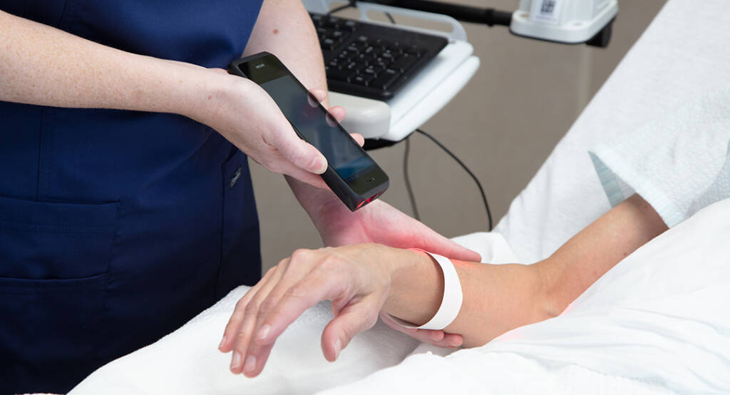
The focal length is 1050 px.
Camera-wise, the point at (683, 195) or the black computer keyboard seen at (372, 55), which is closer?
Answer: point at (683, 195)
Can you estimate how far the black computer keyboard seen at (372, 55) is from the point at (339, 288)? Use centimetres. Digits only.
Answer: 63
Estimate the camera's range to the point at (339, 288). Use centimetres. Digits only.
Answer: 113
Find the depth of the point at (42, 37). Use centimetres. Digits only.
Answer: 118
